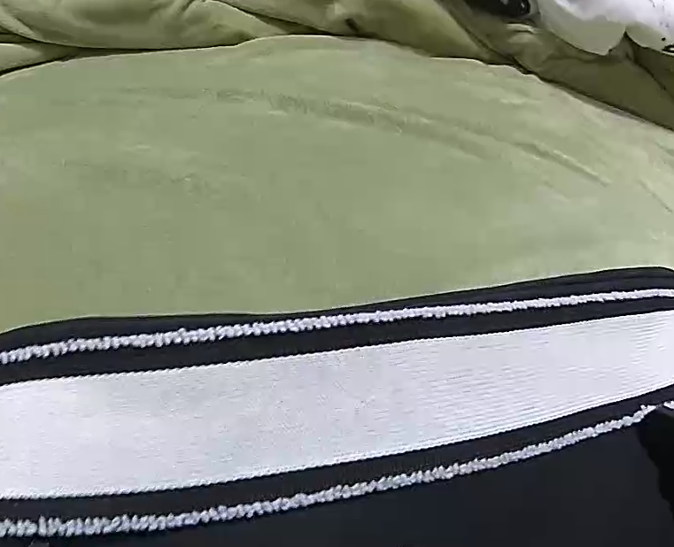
### which one is more distant the surface at column 264, row 127 or the surface at column 90, row 273
The surface at column 264, row 127

### For this image, determine the depth of the surface at column 388, row 455. No need to be exact.
0.12 meters

### What's the as-the-crow-flies distance from the surface at column 90, row 273 to the surface at column 388, row 455? No need to be exact.
0.18 meters

### Please tell me the depth of the surface at column 325, row 449 as seen from the camera. No need to be exact.
0.12 meters

### Determine whether the surface at column 574, row 44 is positioned at a distance of less than 0.3 meters from the camera. Yes or no?
No

### At what distance from the camera does the surface at column 352, row 258 appear? No need to be exact.
0.26 meters

### what depth is the surface at column 582, row 47 at
No need to be exact.
0.58 meters

